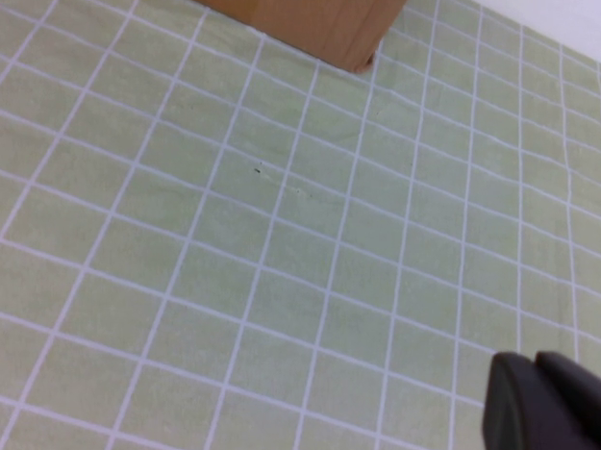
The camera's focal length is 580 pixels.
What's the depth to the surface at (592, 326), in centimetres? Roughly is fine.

46 cm

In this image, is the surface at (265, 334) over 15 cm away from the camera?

yes

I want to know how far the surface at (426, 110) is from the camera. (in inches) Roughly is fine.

20 in

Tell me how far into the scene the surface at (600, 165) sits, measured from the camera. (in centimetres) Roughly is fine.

57 cm

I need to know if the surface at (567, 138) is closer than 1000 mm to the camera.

yes

